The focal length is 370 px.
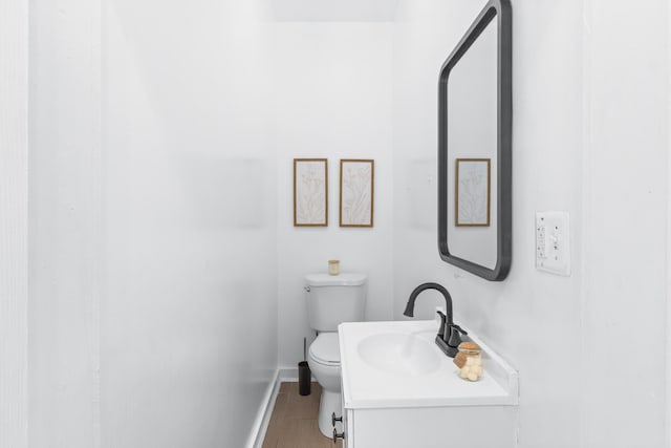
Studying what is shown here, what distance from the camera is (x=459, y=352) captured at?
1056mm

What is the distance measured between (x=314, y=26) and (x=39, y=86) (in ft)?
7.52

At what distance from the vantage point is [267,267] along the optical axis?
2.18 meters

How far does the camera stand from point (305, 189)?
97.5 inches

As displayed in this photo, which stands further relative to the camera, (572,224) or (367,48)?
(367,48)

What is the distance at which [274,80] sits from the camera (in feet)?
7.80

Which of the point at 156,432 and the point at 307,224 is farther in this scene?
the point at 307,224

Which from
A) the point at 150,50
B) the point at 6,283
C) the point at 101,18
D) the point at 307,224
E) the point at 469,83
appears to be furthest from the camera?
the point at 307,224

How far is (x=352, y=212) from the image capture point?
2.49 meters

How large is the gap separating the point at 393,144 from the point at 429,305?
1208 mm

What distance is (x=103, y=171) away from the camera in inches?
24.8

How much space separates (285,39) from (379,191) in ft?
3.91

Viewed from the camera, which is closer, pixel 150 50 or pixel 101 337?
pixel 101 337

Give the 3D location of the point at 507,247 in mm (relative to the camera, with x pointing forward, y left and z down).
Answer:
(929, -434, 58)

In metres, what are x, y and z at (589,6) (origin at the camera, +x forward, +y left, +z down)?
(0.62, -0.42, -0.36)

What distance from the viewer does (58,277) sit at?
21.2 inches

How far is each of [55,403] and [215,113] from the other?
3.11ft

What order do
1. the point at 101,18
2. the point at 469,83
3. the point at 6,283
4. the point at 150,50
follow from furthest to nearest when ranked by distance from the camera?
the point at 469,83, the point at 150,50, the point at 101,18, the point at 6,283

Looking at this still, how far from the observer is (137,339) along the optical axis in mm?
757

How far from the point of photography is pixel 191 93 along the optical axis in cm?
103

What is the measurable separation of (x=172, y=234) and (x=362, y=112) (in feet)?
6.06

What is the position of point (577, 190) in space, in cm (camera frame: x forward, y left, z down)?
(68, -45, -6)

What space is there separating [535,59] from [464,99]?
39 cm
